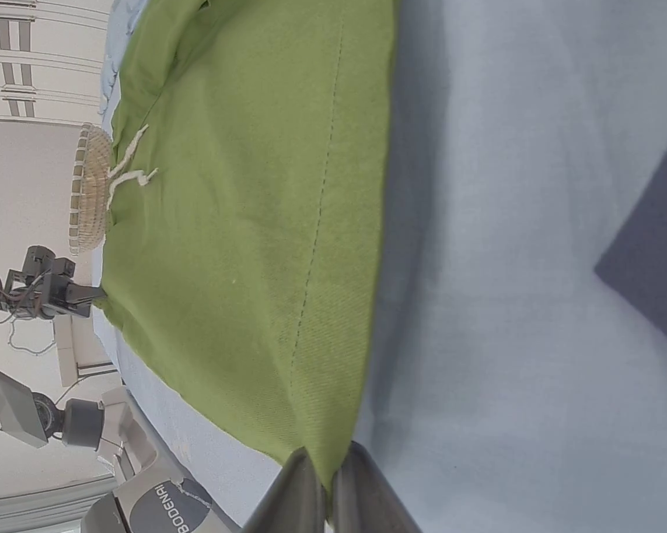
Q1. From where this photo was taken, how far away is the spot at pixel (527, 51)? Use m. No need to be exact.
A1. 0.06 meters.

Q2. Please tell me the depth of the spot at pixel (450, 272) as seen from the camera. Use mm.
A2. 74 millimeters.

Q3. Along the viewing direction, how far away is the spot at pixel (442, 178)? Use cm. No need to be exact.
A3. 8 centimeters.

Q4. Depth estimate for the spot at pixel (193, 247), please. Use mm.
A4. 170 millimeters.

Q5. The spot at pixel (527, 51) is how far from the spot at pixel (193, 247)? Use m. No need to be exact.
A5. 0.18 meters.

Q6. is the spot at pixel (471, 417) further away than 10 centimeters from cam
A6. No.

